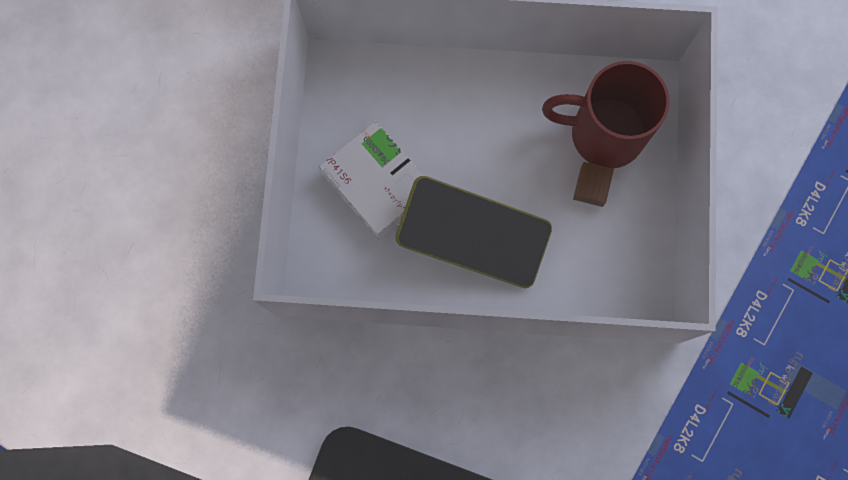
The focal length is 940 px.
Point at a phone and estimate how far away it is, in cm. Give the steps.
Position in the image: (473, 232)
Edges: (404, 208), (542, 255)
Size in pixels = sqrt((542 - 404)^2 + (255 - 208)^2) = 146 px
Actual size ≈ 14.7 cm
Distance = focal length * actual size / size in pixels = 940 * 14.7 / 146 = 94.6 cm
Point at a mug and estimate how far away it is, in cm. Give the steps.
Position in the image: (619, 109)
Edges: (574, 144), (654, 71)
Size in pixels = sqrt((654 - 574)^2 + (144 - 71)^2) = 108 px
Actual size ≈ 11.1 cm
Distance = focal length * actual size / size in pixels = 940 * 11.1 / 108 = 96.6 cm
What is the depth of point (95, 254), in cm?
94.6
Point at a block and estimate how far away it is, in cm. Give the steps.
Position in the image: (593, 184)
Edges: (588, 203), (598, 165)
Size in pixels = sqrt((598 - 588)^2 + (203 - 165)^2) = 39 px
Actual size ≈ 4.0 cm
Distance = focal length * actual size / size in pixels = 940 * 4.0 / 39 = 96.4 cm
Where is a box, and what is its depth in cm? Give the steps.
Position in the image: (372, 178)
Edges: (346, 144), (403, 210)
Size in pixels = sqrt((403 - 346)^2 + (210 - 144)^2) = 87 px
Actual size ≈ 8.8 cm
Distance = focal length * actual size / size in pixels = 940 * 8.8 / 87 = 95.1 cm
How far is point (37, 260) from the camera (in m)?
0.945
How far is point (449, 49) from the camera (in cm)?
98.2
